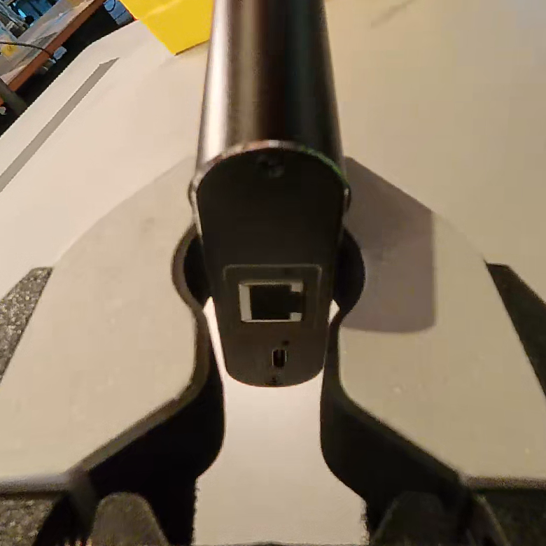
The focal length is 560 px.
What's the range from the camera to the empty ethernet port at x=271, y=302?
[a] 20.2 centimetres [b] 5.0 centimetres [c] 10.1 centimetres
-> c
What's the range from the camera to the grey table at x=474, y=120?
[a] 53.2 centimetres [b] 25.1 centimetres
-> b
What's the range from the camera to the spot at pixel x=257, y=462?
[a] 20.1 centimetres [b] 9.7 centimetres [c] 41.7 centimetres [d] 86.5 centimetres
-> a
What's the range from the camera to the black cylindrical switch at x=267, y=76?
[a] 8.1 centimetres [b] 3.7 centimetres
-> a
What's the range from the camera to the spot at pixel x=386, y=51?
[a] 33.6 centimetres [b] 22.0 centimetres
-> a
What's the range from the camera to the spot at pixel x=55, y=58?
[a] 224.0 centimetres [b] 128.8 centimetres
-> a
